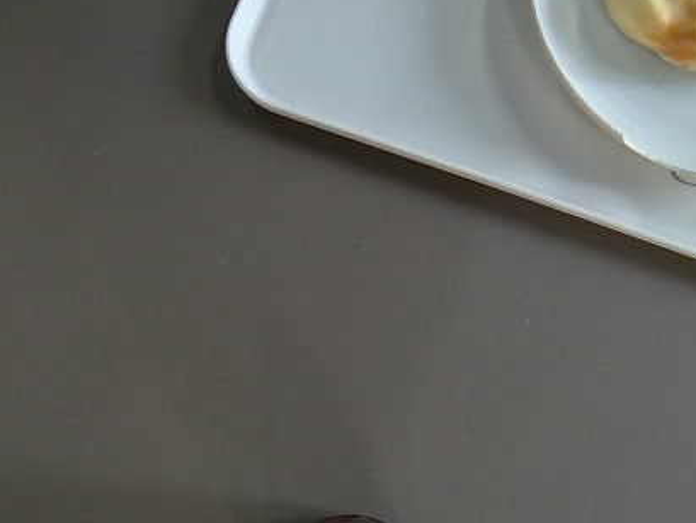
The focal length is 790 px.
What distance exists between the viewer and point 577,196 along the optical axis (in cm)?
37.0

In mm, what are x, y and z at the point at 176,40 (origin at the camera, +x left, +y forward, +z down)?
(84, 390, -108)

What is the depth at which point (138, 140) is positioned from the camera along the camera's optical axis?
378mm

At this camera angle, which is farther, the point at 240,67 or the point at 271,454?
the point at 240,67

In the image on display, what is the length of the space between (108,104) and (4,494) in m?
0.188

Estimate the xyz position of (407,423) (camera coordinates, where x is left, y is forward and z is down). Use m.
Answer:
(-0.027, 0.348, 0.072)

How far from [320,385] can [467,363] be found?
0.219ft

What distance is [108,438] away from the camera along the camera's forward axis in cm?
34.6

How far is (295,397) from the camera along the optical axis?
35.0cm

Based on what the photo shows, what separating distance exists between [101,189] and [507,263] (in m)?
0.193

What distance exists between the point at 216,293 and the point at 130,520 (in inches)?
4.25

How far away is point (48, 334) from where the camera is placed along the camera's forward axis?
35.7 centimetres

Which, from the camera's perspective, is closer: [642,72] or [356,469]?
[356,469]

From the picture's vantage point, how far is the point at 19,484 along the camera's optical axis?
0.342 meters

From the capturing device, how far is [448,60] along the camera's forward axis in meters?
0.385

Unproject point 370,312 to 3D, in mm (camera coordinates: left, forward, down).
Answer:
(-10, 359, 23)

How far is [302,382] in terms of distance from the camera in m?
0.352

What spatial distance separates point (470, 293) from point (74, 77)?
0.217 metres

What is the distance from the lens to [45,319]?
0.359 metres

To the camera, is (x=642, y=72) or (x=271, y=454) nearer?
(x=271, y=454)

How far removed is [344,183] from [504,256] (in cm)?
8.2
